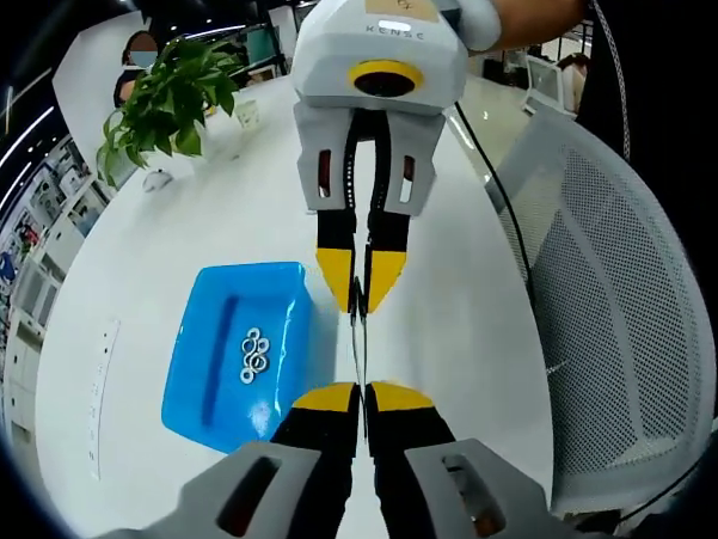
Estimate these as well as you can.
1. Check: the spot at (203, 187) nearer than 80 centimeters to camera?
yes
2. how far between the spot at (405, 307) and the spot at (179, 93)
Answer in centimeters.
54.4 centimeters
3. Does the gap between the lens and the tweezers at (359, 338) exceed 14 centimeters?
yes
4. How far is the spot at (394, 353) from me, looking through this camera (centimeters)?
21.3 centimeters
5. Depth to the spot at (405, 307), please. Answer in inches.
9.4 inches
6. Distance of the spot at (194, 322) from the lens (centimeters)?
20.6 centimeters
